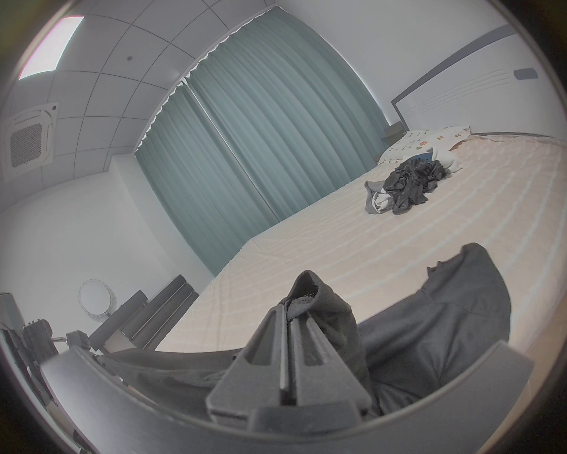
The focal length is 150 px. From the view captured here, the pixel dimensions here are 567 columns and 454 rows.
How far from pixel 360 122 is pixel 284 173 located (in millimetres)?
1036

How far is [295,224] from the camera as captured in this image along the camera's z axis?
45.39 inches

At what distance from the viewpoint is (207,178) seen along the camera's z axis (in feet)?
6.218

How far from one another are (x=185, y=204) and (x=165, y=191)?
1.567 feet

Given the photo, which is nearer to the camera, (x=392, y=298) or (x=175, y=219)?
(x=392, y=298)

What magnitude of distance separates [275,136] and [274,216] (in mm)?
952

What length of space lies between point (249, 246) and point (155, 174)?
7.200 feet

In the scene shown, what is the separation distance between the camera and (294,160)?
163.4 centimetres

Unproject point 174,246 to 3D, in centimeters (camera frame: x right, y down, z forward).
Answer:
(-172.8, 30.4, 212.5)

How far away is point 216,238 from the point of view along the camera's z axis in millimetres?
2239

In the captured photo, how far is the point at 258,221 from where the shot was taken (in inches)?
78.47

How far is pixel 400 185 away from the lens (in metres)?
0.460

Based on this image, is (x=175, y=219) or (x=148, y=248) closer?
(x=148, y=248)

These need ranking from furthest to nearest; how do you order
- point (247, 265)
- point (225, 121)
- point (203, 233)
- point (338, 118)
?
point (203, 233) → point (225, 121) → point (338, 118) → point (247, 265)

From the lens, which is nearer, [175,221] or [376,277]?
[376,277]

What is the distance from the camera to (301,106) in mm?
1388

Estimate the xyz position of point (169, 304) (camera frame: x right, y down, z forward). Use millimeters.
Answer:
(-1564, 1066, 1676)

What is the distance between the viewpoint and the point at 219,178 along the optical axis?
186.8cm

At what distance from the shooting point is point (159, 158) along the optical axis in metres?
1.902

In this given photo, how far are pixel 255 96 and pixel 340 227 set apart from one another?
177.2cm

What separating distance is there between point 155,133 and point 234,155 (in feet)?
5.204

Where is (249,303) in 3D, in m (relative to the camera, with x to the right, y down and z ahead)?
(-0.124, 0.286, 0.529)

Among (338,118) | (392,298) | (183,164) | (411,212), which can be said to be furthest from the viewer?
(183,164)
